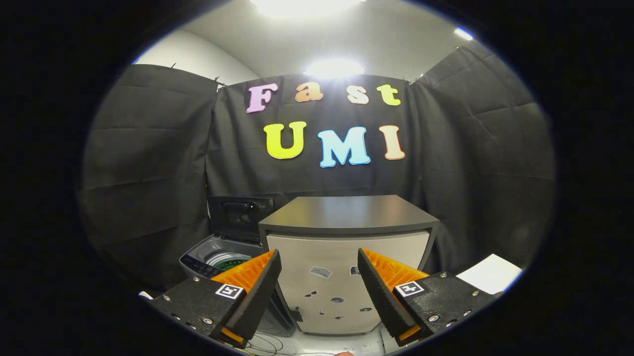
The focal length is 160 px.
Operator: How far is the small grey top-loading washing machine near 218,257 beyond the box-shaped cabinet near 342,282 as seen from the camera? Tell me briefly.
Robot: 249mm behind.
Operator: Straight-line distance, the small grey top-loading washing machine near 218,257 to the square black-and-white coded tag near 231,290? Tell me briefly.
Robot: Estimated: 741mm.
Operator: Tell me the distance between pixel 224,204 and the box-shaped cabinet near 342,282. Tell me briefly.
Robot: Roughly 590mm.
Operator: The square black-and-white coded tag near 231,290 and pixel 296,116: which is further from the camera? Tell me briefly.
Robot: Pixel 296,116 is the farther one.
Operator: How far does the camera sit from pixel 224,204? Tell me briefly.
Robot: 620mm from the camera.
Operator: Where along the depth axis is pixel 202,202, counting from the camera? Tell me briefly.
Robot: The depth is 921mm.
Operator: At what distance from the camera does pixel 260,97 appear? Tell me briefly.
Robot: About 1083mm.
Operator: Please verify whether the lens is less than 2000mm from pixel 235,251. (Y/N)
Robot: Y
